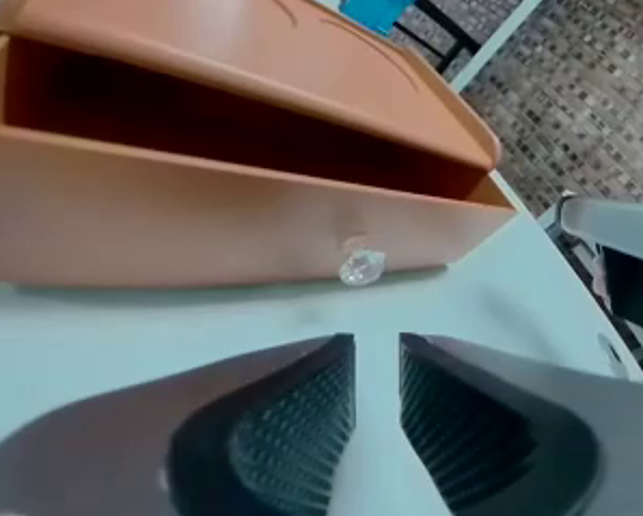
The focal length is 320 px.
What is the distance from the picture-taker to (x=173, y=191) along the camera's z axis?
0.250 ft

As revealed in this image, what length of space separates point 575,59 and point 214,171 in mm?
2412

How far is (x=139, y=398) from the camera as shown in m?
0.076

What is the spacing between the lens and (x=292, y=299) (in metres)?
0.145

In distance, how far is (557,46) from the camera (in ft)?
4.842

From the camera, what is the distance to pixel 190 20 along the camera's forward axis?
0.088 metres

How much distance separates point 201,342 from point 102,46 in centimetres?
9.5

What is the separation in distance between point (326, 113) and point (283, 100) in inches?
0.70

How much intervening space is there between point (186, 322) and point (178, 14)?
0.104 metres

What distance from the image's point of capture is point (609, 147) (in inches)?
53.87

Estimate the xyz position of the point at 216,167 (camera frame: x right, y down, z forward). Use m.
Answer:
(-0.025, -0.020, 0.074)

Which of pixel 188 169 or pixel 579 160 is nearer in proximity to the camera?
pixel 188 169

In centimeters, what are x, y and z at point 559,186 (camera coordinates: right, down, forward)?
(144.9, -37.5, 162.9)

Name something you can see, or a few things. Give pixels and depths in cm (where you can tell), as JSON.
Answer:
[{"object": "box", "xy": [225, 91], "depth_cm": 9.0}, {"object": "small clear knob", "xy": [363, 262]}]

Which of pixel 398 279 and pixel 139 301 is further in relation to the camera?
pixel 398 279

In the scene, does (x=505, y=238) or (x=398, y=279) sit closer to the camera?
(x=398, y=279)

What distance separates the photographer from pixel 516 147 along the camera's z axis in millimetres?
1806

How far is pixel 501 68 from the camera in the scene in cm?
179.5
